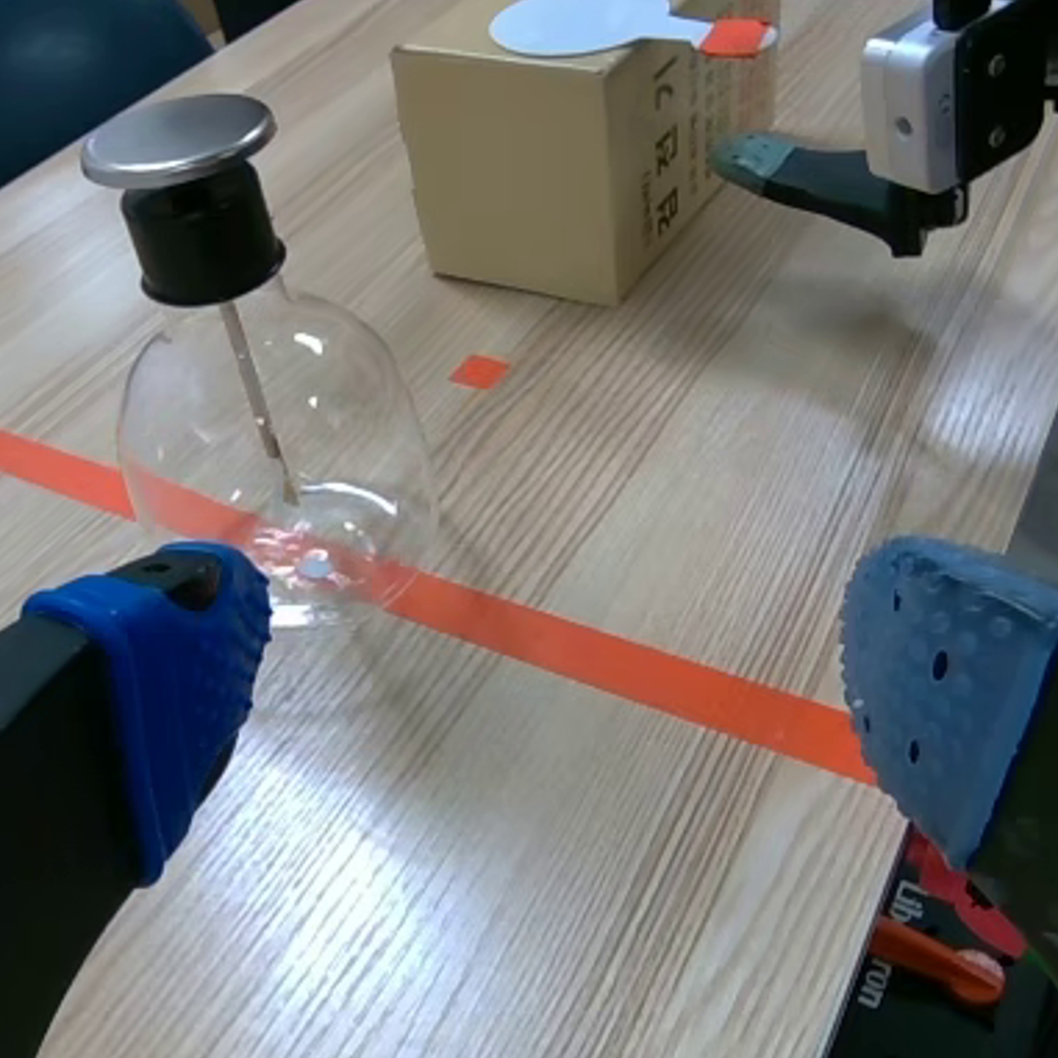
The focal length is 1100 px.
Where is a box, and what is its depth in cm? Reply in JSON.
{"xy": [562, 173], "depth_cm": 42.8}
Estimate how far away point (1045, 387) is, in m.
0.380
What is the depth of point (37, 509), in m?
0.422
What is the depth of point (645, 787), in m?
0.292
